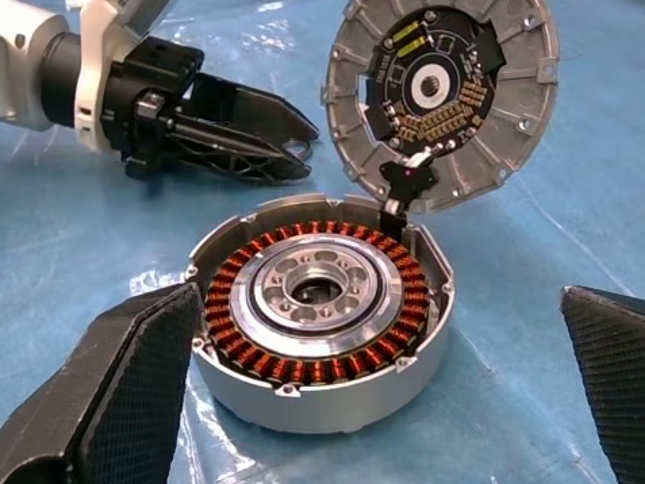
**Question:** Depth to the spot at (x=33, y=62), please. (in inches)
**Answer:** 10.3in

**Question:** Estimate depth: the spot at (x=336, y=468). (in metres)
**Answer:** 0.166m

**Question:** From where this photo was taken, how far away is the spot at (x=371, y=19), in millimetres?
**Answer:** 205mm

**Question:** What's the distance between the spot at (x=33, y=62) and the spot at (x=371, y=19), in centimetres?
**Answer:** 17.0cm

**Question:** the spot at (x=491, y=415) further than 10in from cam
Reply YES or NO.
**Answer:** NO

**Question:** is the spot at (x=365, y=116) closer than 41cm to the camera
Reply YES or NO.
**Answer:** YES

